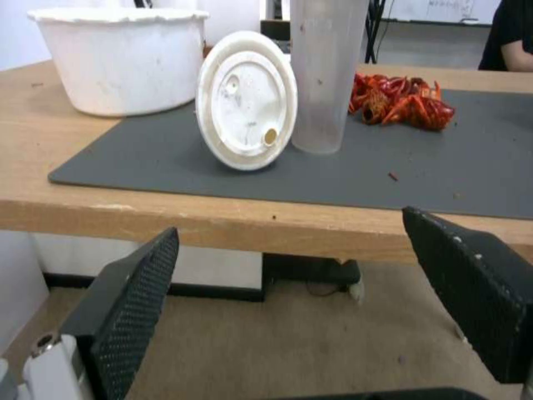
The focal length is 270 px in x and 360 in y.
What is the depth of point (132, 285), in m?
0.081
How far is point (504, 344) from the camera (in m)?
0.070
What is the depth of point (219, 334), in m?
1.038
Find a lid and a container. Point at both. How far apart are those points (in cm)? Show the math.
Lid: pixel (247, 95), depth ≈ 22.4 cm
Container: pixel (326, 26), depth ≈ 23.2 cm
Difference in the image plane ≈ 8.3 cm
Depth difference = 23.2 − 22.4 = 0.8 cm
Distance = √(difference in the image plane² + depth difference²) = √(8.3² + 0.8²) = 8.3 cm
